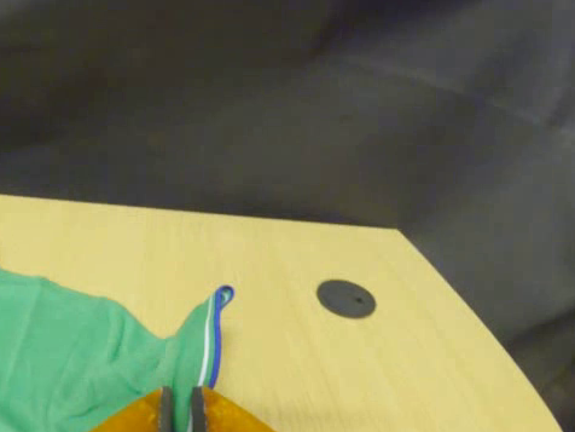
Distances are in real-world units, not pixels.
The segment joining point (280, 177) and point (81, 393) has a length of 32 cm.
The range from the camera to point (255, 188) is 43 cm.
The distance from the camera to point (480, 133) is 41 cm.
The extra depth of point (280, 177) over point (81, 393) is 26 cm.
Along the camera's viewing axis, point (96, 127) is 36 cm out.
Between point (166, 183) and point (255, 188), the distance is 10 cm.
